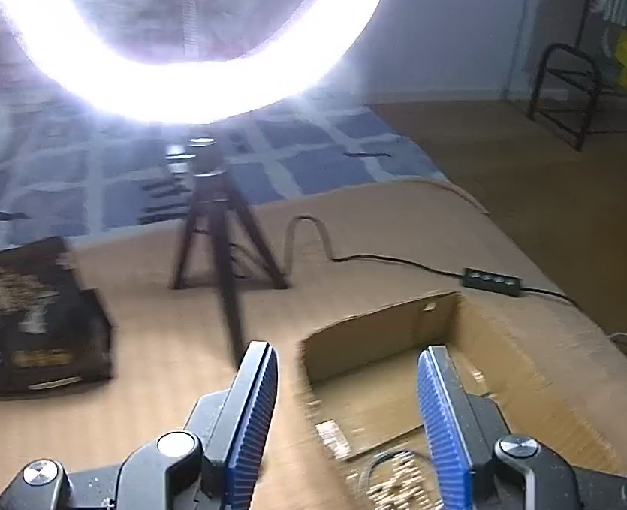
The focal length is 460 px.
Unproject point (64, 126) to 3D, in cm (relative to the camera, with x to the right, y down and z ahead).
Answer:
(-51.2, -25.6, 82.3)

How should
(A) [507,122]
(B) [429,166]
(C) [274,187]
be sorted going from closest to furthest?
(C) [274,187] < (B) [429,166] < (A) [507,122]

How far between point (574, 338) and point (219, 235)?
376 mm

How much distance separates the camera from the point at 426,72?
178.6cm

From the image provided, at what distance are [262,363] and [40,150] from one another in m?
0.84

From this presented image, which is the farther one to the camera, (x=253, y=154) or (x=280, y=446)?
(x=253, y=154)

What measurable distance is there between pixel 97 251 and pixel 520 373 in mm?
475

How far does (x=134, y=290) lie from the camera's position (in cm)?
47.4

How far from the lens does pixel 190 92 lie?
30.0 cm

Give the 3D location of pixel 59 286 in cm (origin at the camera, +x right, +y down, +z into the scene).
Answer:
(-19.9, 2.6, 32.3)

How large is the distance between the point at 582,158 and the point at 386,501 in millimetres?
1654

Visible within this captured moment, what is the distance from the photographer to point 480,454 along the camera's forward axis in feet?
0.24

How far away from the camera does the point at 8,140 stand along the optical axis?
0.78 meters

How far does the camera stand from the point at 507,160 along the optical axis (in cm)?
147.6

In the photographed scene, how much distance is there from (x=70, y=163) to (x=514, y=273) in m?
0.71

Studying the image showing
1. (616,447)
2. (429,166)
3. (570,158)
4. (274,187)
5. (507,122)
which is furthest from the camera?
(507,122)

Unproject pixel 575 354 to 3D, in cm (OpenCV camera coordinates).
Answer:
(26.9, 10.6, 41.5)

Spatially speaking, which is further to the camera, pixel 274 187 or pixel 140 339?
pixel 274 187

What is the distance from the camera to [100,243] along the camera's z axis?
0.53m

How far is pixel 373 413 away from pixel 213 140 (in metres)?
0.25

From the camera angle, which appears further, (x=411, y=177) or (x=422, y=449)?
(x=411, y=177)

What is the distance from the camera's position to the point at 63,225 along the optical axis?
0.57 meters

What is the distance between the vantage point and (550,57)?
1747mm
